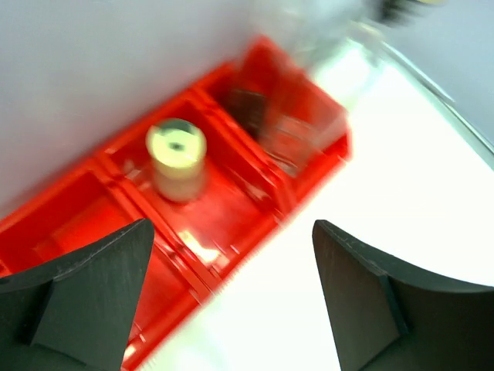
Prompt: Estimate depth: the squat yellow-capped bottle seen at (177, 158). I need it in m. Roughly is fine.
Response: 0.27 m

Prompt: State whether the squat yellow-capped bottle seen at (177, 158) appears left or right of the gripper.
Response: Left

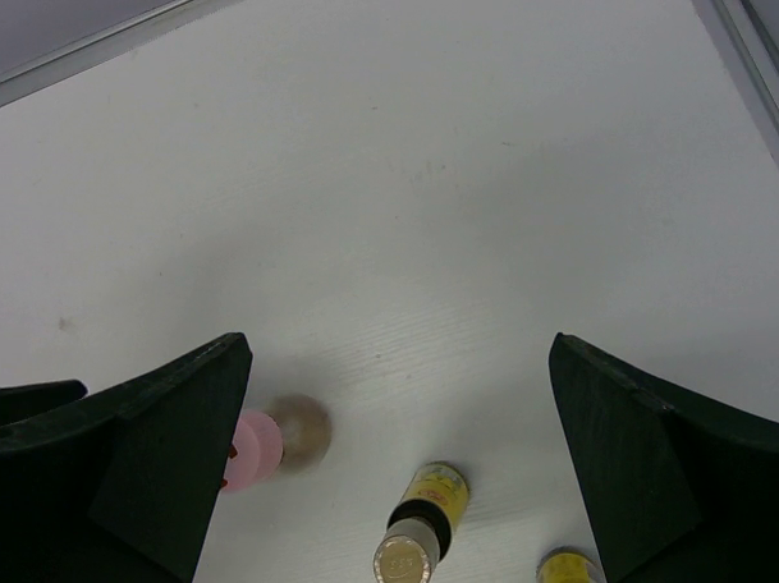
Prompt: Estimate depth: the pink-capped bottle seen at (266, 441). I need it in m. Roughly is fine.
Response: 0.31 m

Prompt: State whether the pink-capped bottle seen at (266, 441) appears left or right of the gripper.
Response: Left

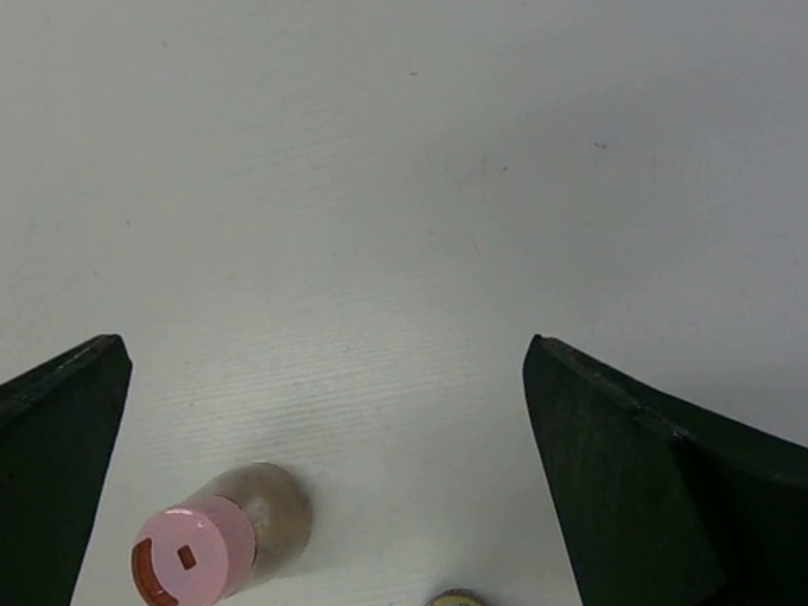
Prompt: Estimate depth: the pink-capped beige bottle seen at (201, 551). I need it in m. Roughly is fine.
Response: 0.29 m

Prompt: State whether the pink-capped beige bottle seen at (201, 551) appears left or right of the gripper.
Response: Left

